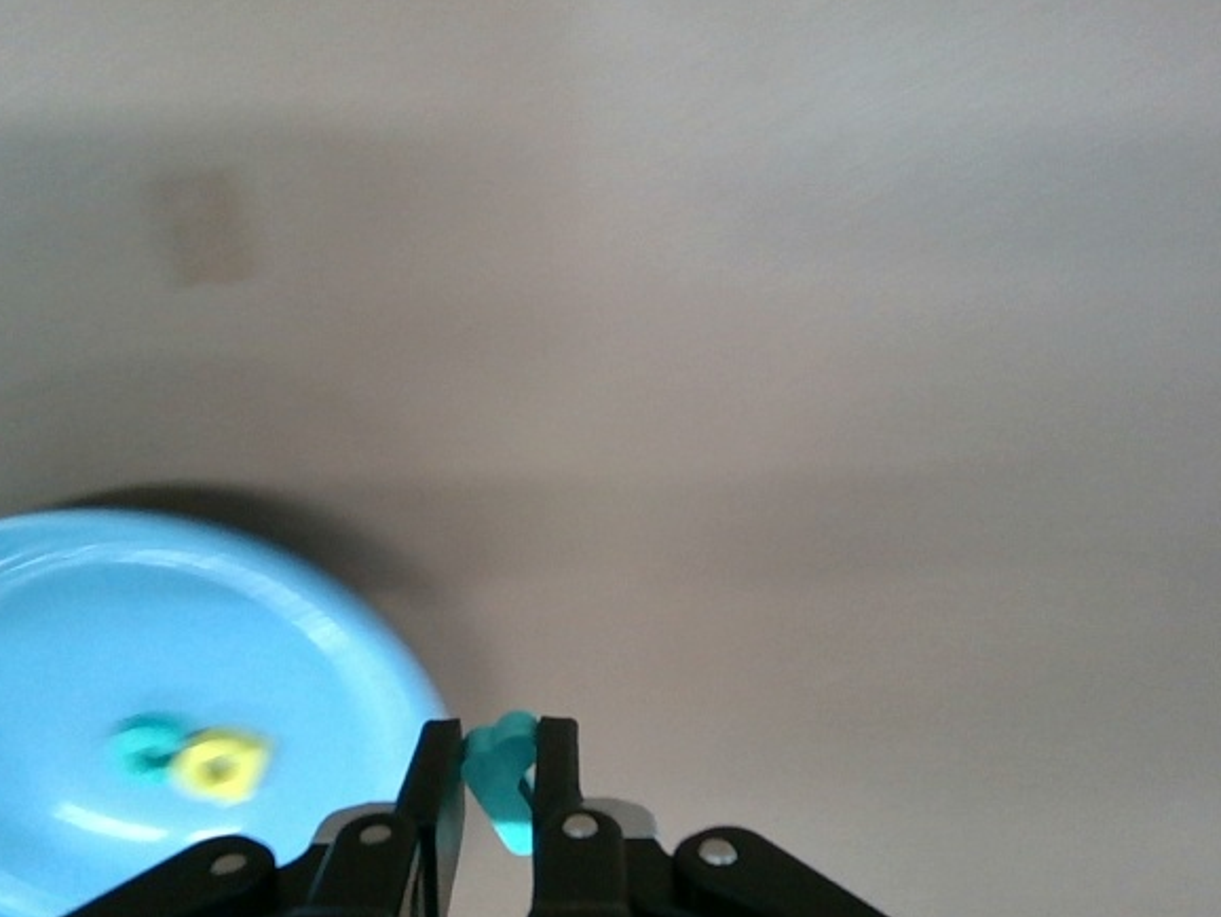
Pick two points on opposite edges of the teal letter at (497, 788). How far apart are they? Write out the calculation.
Actual size ≈ 2.0 cm
Edges: (495, 832), (501, 716)
Apparent size = √((501 − 495)² + (832 − 716)²) = 116 px
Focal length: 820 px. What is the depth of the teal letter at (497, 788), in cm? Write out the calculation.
Distance = focal length × actual size ÷ apparent size = 820 × 2.0 ÷ 116 = 14.1 cm
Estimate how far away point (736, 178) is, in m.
0.225
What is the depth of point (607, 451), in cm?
25.2
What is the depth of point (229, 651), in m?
0.262
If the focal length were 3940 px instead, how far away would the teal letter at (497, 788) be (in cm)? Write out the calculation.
Distance = focal length × actual size ÷ apparent size = 3940 × 2.0 ÷ 116 = 67.9 cm
